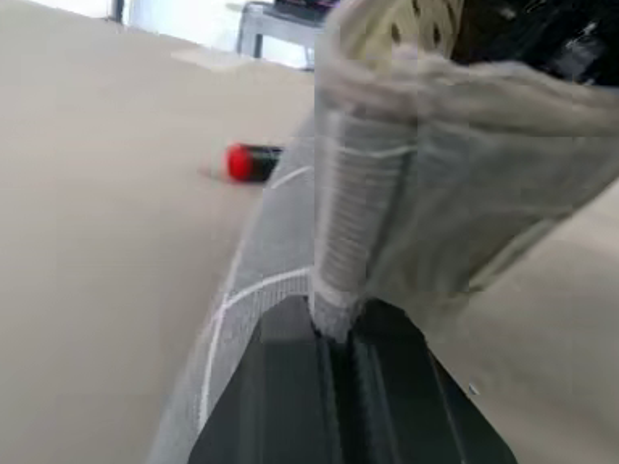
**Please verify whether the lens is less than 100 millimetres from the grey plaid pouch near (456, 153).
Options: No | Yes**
Yes

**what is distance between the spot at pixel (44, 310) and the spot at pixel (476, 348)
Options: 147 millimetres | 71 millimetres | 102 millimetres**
147 millimetres

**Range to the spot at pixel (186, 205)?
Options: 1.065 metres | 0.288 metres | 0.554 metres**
0.288 metres

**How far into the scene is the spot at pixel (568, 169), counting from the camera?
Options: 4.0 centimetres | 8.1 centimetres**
8.1 centimetres

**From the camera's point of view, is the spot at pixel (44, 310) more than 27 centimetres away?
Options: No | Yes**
No

